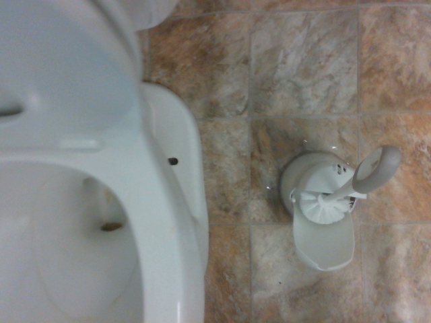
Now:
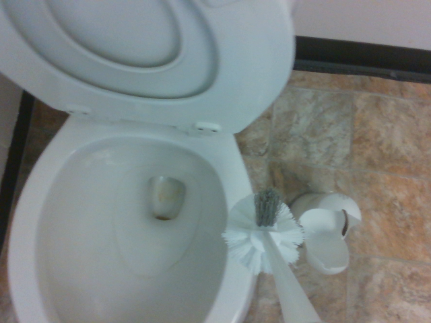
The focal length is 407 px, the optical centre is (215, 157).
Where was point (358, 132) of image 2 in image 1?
[367, 61]
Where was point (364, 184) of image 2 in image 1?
[379, 132]
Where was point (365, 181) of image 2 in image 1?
[380, 128]
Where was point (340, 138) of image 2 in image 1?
[343, 73]
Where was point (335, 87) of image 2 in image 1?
[330, 3]
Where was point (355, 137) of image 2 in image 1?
[364, 69]
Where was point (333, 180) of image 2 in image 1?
[337, 132]
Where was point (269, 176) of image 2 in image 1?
[252, 139]
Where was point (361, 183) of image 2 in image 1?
[375, 131]
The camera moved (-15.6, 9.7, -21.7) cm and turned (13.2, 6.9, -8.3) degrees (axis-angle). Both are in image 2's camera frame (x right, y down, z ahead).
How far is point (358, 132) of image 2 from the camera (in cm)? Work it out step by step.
Same point in image 1: (367, 61)
Lens distortion: small
With the camera's turn undone = (367, 61) rotated by (-13.2, -6.9, 8.3) degrees = (316, 176)
Disparity in y = 176 - 132 = 44 px
Pixels from centre = 176 - 157 = 19 px
Depth = (focal length * move down - pixels from centre * move ahead) / disparity = (407 * 9.7 - 19 * (-21.7)) / 44 = (3947.9 - (-412.3)) / 44 = 4360.2 / 44 = 99.1 cm
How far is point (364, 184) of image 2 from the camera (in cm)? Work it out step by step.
Same point in image 1: (379, 132)
Lens distortion: small
With the camera's turn undone = (379, 132) rotated by (-13.2, -6.9, 8.3) degrees = (322, 245)
Disparity in y = 245 - 184 = 61 px
Pixels from centre = 245 - 157 = 88 px
Depth = (focal length * move down - pixels from centre * move ahead) / disparity = (407 * 9.7 - 88 * (-21.7)) / 61 = (3947.9 - (-1909.6)) / 61 = 5857.5 / 61 = 96.0 cm
